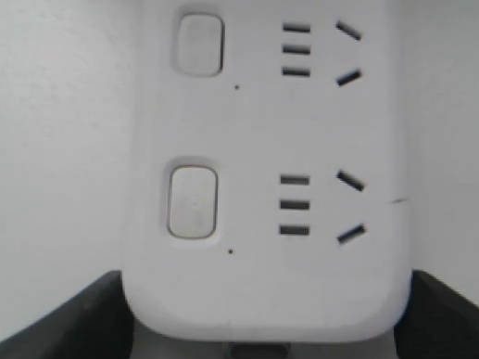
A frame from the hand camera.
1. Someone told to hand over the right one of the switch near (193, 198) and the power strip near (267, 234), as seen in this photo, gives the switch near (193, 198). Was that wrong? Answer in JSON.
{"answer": "yes"}
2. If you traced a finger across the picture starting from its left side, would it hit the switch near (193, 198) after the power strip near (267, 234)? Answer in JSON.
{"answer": "no"}
